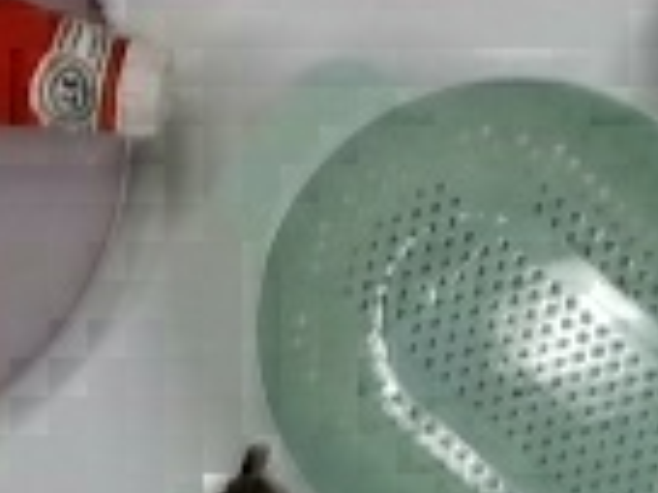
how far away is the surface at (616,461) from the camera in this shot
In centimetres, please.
About 55.5 centimeters
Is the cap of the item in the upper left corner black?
No, the cap is white.
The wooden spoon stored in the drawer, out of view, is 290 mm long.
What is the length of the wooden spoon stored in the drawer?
290 mm
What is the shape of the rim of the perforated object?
The visible part of its rim is rounded.
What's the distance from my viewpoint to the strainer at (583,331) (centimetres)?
About 55.3 centimeters
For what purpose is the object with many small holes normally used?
Draining liquid from food
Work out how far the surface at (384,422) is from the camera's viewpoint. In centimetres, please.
About 54.4 centimeters
